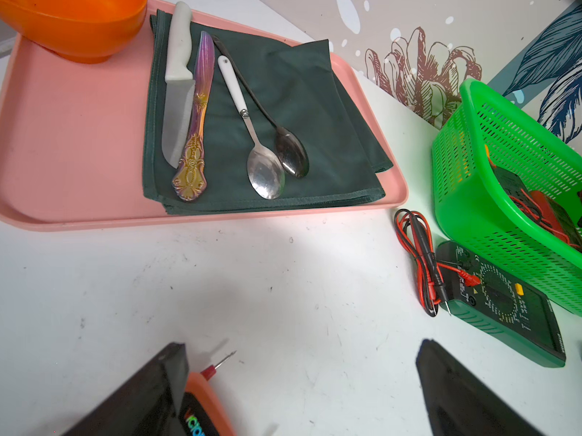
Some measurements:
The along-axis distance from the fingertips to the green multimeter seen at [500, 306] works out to 13.5 centimetres.
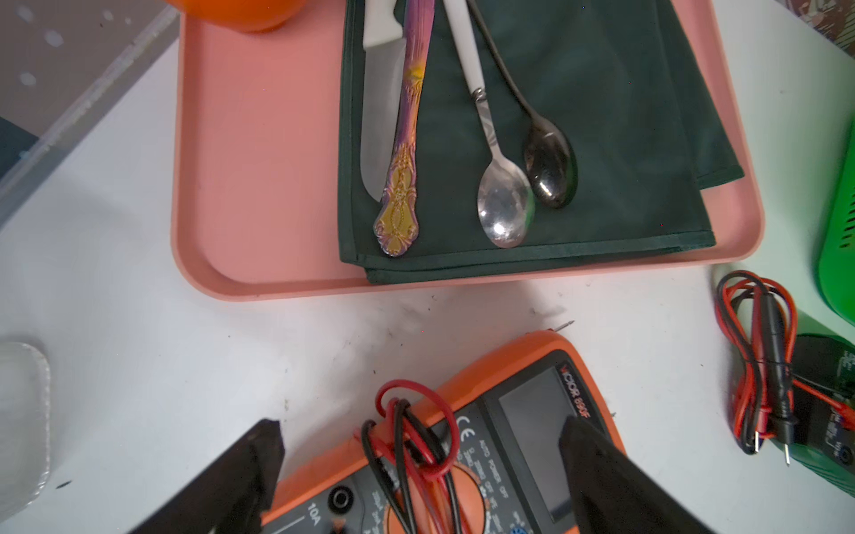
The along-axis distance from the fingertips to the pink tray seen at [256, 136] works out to 13.2 centimetres.
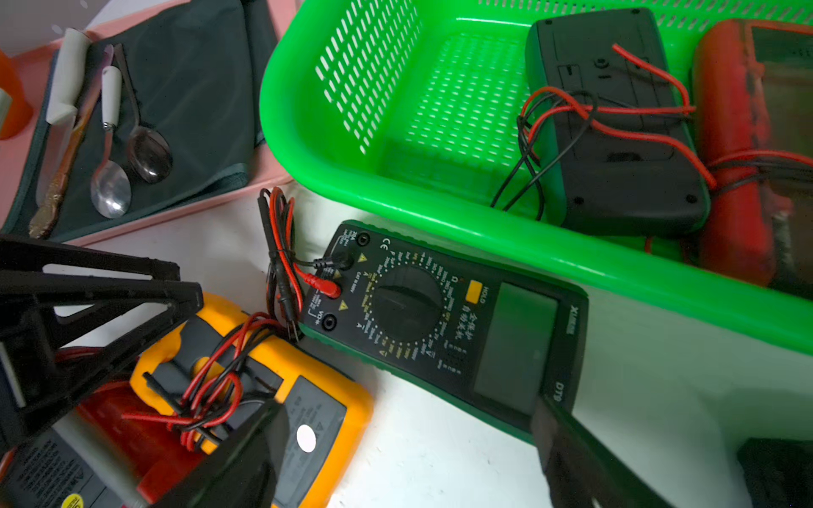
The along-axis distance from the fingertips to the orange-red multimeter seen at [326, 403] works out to 4.2 centimetres.
